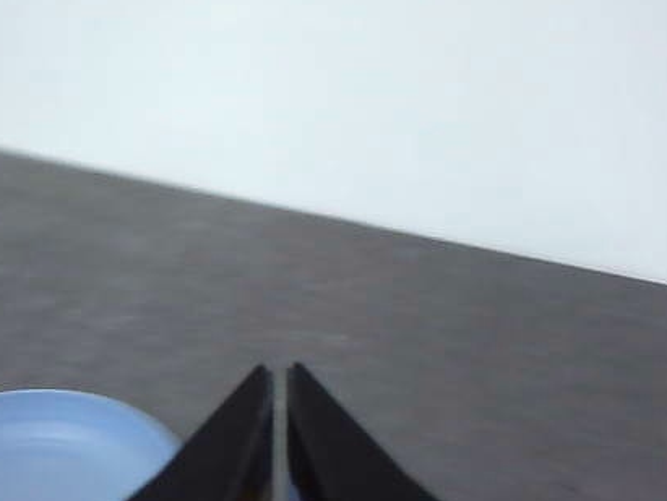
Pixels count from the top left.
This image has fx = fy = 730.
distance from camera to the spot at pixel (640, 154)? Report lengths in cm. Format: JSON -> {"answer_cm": 67.0}
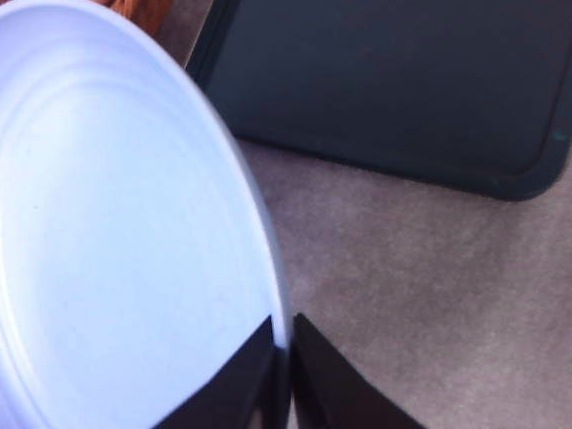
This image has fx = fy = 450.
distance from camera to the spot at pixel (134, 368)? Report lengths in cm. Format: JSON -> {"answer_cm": 15.7}
